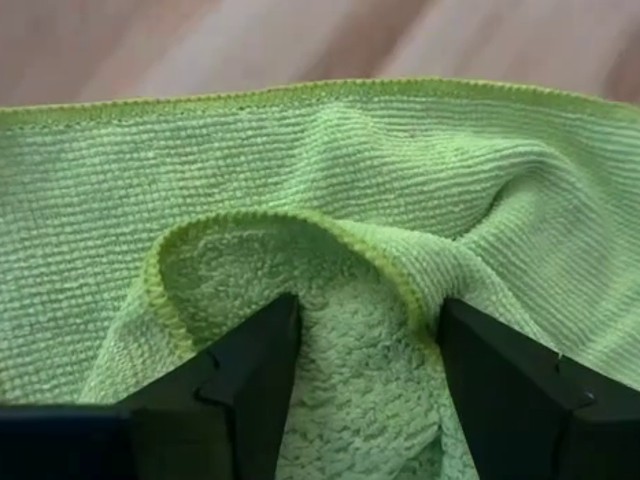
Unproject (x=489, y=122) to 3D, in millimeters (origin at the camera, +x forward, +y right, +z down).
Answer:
(119, 46, -32)

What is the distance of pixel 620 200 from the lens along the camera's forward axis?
4.86 inches

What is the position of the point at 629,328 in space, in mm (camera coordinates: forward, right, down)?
(117, 85, 24)

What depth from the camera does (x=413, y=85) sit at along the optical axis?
115 millimetres

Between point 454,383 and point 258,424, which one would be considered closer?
point 258,424

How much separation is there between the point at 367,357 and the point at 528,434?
40 mm

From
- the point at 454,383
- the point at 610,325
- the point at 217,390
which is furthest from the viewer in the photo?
the point at 610,325

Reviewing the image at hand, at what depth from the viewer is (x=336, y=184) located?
10.7 cm

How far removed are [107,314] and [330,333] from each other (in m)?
0.05

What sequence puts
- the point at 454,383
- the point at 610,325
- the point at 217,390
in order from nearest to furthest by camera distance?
the point at 217,390 → the point at 454,383 → the point at 610,325

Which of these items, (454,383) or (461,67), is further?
(461,67)

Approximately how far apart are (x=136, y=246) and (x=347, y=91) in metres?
0.07

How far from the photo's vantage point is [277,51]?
12.0 cm

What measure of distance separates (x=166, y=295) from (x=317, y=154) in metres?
0.05

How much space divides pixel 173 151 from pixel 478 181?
76 mm

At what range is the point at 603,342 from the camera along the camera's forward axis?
116mm

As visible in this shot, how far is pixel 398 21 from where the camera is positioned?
0.12 metres

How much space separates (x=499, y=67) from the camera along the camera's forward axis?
0.12 metres

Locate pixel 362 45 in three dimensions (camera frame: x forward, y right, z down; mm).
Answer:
(122, 12, -54)

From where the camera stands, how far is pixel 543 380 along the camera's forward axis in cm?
6.5

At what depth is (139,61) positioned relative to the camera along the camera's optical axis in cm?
11.4

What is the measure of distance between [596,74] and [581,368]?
3.92 inches
